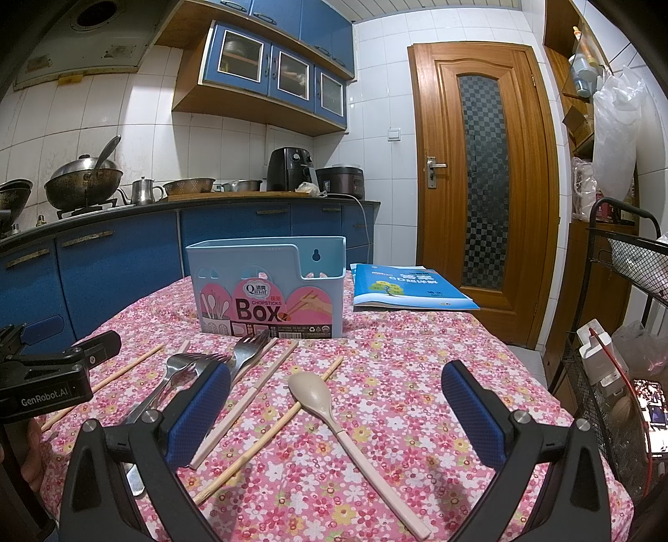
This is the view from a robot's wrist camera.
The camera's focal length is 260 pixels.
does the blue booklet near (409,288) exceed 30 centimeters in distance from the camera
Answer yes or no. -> yes
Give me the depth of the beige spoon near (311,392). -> 18.3 centimeters
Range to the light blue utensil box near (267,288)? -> 27.1 centimeters
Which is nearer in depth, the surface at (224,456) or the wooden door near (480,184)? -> the surface at (224,456)
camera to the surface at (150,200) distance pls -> 83.8 centimeters
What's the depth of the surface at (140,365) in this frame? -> 20.8 centimeters
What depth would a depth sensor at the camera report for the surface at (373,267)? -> 59.2 centimeters
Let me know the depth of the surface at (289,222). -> 100.5 centimeters
